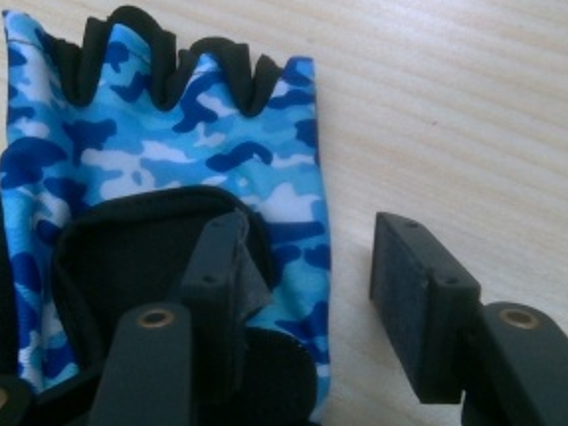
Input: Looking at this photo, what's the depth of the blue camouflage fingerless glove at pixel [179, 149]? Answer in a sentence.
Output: The distance between the lens and the blue camouflage fingerless glove at pixel [179, 149] is 4.7 inches.
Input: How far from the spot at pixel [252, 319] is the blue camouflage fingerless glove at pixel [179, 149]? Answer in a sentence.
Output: The distance from the blue camouflage fingerless glove at pixel [179, 149] to the spot at pixel [252, 319] is 2.1 inches.
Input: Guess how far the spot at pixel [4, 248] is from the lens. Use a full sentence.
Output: The camera's distance to the spot at pixel [4, 248] comes out to 3.7 inches.
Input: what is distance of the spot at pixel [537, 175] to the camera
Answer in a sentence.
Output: In this image, the depth of the spot at pixel [537, 175] is roughly 5.1 inches.
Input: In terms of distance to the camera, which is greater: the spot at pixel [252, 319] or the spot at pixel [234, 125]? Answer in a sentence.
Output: Of the spot at pixel [252, 319] and the spot at pixel [234, 125], the camera is farther from the spot at pixel [234, 125].
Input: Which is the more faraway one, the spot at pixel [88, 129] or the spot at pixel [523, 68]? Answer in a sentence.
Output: Of the pair the spot at pixel [88, 129] and the spot at pixel [523, 68], the one farther out is the spot at pixel [523, 68].
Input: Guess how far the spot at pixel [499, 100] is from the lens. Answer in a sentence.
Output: Seen from the camera, the spot at pixel [499, 100] lies at a depth of 5.5 inches.
